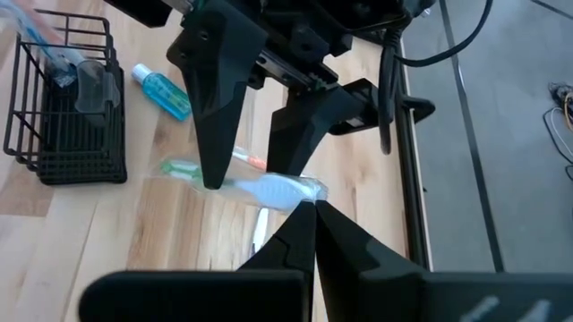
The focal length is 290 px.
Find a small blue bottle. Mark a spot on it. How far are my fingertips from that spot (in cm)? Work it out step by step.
Where the fingertips would meet: at (315, 211), depth ≈ 10.9 cm
Small blue bottle: at (162, 90), depth ≈ 38.3 cm
Ahead = object depth - fingertip depth = 38.3 - 10.9 = 27.4 cm
Right of the fingertips ≈ -17.6 cm
Down from the fingertips ≈ -11.4 cm
Total distance = √(ahead² + right² + down²) = √(27.4² + (-17.6)² + (-11.4)²) = 34.5 cm
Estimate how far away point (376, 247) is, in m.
0.068
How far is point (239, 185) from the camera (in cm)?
13.2
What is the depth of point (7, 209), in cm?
30.1
